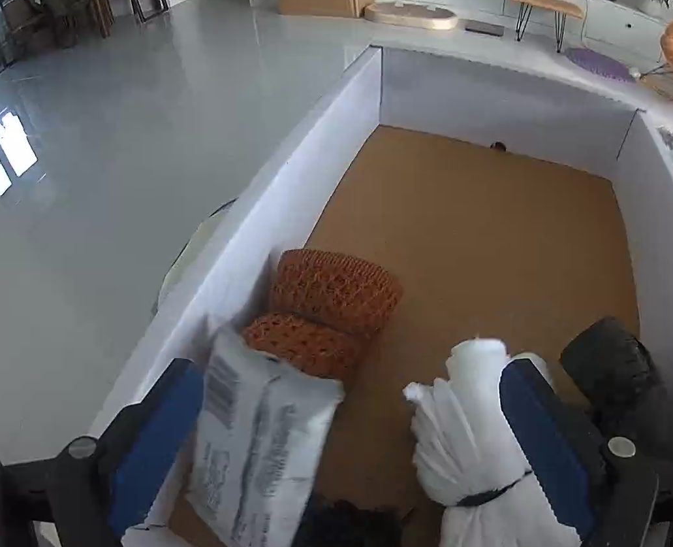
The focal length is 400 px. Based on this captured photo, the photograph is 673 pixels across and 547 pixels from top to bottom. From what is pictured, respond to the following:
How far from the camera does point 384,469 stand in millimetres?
208

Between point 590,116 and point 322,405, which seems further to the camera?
point 590,116

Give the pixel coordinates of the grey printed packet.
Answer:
(259, 451)

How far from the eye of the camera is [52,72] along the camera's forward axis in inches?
97.30

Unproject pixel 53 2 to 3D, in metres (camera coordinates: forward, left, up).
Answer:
(2.476, 2.771, 2.541)

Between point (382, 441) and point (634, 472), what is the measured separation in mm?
177

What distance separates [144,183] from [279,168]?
1427mm

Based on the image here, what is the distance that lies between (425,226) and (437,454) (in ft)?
0.647

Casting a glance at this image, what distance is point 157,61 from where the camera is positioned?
2.233 m

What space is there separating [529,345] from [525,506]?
0.134 metres

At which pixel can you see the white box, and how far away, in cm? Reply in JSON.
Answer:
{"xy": [670, 210], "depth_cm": 23.4}

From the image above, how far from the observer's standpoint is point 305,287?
222 mm

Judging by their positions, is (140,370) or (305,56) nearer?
(140,370)

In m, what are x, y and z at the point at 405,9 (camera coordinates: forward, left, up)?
(2.243, -0.448, 1.752)

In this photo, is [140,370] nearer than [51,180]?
Yes

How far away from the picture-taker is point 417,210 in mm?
335

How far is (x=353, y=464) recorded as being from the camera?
21.0 centimetres

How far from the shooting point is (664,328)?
0.716 feet

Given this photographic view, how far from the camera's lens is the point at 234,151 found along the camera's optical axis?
150.4cm
